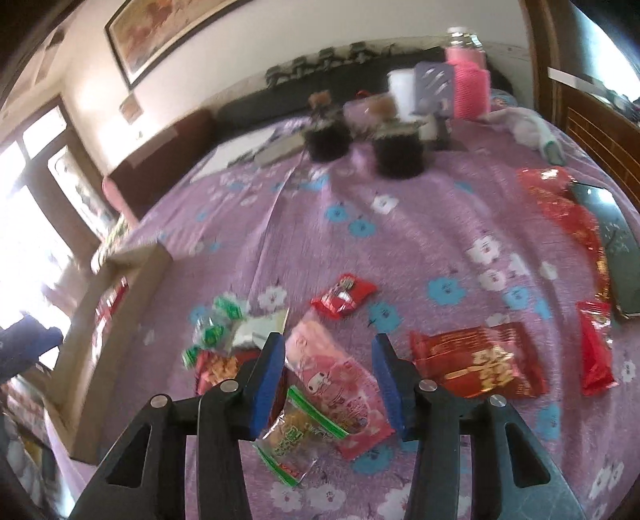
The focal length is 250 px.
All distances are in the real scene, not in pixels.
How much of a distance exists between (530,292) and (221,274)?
266 millimetres

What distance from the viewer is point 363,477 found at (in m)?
0.097

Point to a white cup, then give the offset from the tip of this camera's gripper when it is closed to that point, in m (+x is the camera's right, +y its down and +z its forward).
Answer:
(402, 92), offset (0.103, -0.286, 0.127)

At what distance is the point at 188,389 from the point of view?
0.159m

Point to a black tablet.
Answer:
[611, 240]

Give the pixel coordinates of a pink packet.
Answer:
[340,384]

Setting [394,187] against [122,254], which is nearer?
[394,187]

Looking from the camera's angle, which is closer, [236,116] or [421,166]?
[421,166]

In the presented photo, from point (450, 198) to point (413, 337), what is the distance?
0.477 feet

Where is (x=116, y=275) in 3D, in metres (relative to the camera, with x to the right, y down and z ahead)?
(-0.378, 0.000, 0.325)

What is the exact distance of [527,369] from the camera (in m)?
0.094

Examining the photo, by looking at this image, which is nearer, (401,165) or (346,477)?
(346,477)

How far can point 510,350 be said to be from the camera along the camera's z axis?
102 millimetres

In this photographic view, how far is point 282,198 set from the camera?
28.4 cm

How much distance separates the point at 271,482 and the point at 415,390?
0.107m

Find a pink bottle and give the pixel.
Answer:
(470, 76)

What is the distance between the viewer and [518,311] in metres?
0.122

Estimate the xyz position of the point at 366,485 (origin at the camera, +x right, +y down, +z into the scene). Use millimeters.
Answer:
(21, 110, 93)

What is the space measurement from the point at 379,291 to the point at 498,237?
0.108 meters

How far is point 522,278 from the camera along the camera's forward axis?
0.436ft

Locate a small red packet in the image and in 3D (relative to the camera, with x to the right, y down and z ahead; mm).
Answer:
(343, 296), at (12, 14, 164)

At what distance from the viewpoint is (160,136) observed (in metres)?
1.102

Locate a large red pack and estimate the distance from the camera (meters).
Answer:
(476,360), 0.104 meters
